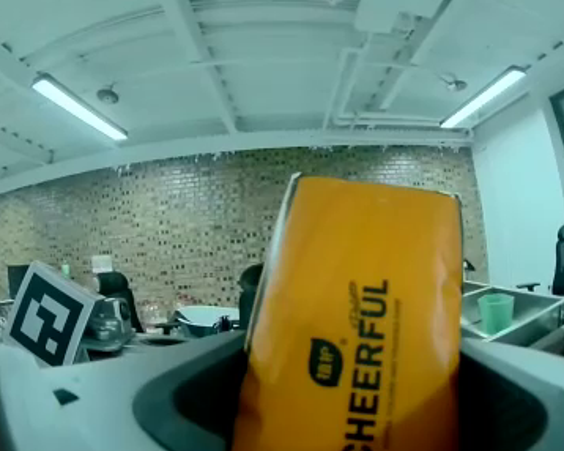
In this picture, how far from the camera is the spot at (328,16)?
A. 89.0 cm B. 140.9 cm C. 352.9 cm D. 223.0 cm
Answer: B. 140.9 cm
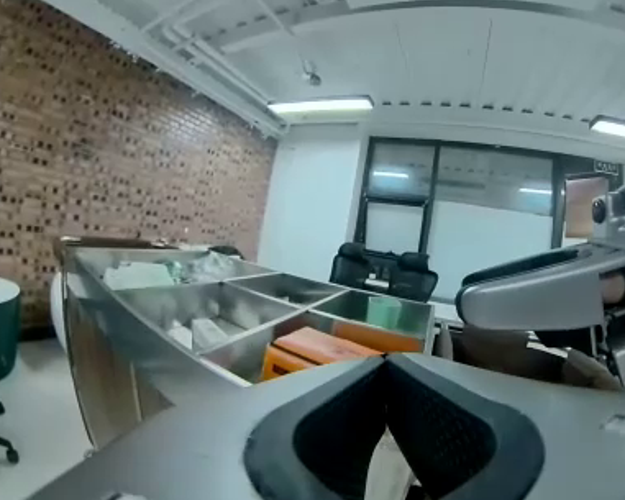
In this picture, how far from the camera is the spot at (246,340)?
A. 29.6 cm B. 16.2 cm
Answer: A. 29.6 cm
